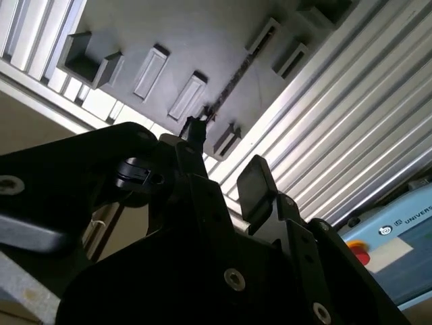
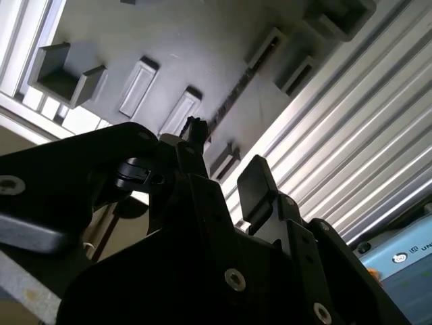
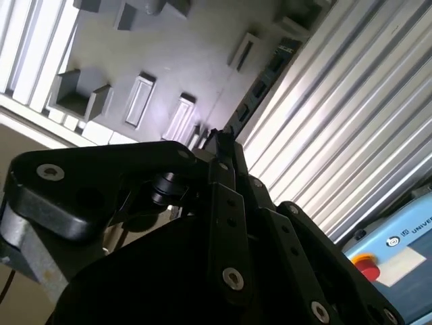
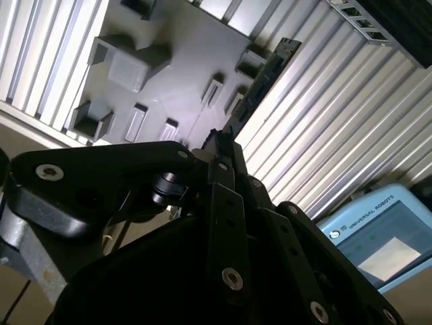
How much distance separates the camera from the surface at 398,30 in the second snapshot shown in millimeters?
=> About 232 mm
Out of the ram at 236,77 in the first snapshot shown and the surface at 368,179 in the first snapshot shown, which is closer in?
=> The ram at 236,77 in the first snapshot shown
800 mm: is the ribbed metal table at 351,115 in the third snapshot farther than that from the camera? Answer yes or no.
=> No
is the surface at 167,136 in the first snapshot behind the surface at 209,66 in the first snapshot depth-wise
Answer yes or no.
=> No
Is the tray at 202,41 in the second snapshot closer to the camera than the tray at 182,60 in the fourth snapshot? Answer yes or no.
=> Yes
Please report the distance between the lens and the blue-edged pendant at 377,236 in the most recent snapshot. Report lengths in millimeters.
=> About 431 mm
